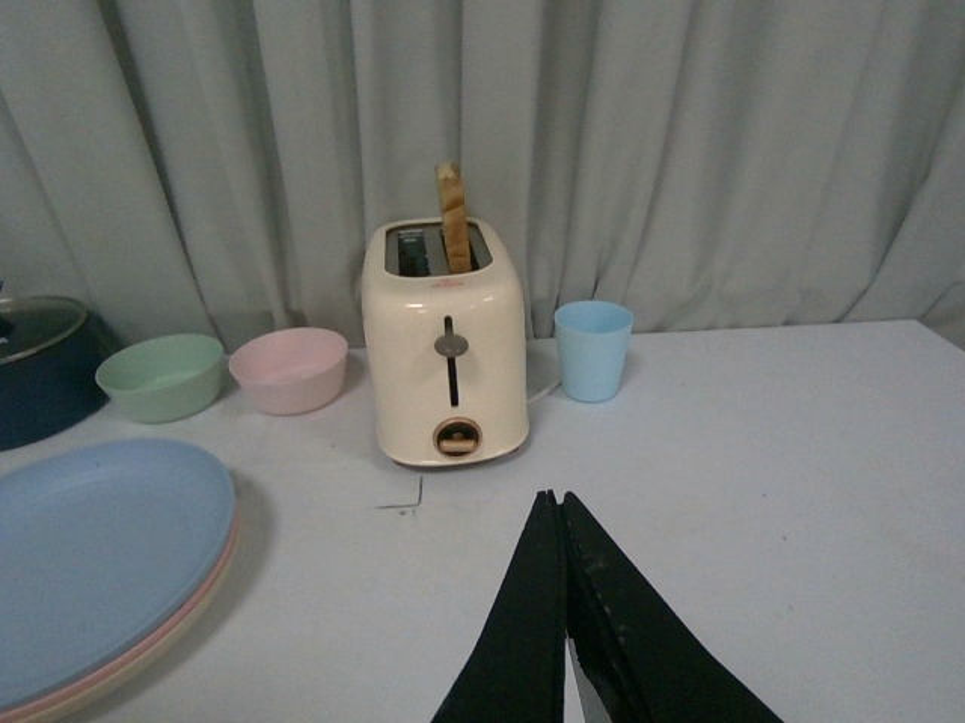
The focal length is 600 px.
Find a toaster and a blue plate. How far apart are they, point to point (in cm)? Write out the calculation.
Toaster: at (444, 332), depth ≈ 44.5 cm
Blue plate: at (115, 527), depth ≈ 46.0 cm
Difference across the image ≈ 29.6 cm
Depth difference = 46.0 − 44.5 = 1.5 cm
Total distance = √(difference across the image² + depth difference²) = √(29.6² + 1.5²) = 29.6 cm
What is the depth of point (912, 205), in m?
0.64
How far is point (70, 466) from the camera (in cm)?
49.8
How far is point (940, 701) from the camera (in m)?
0.34
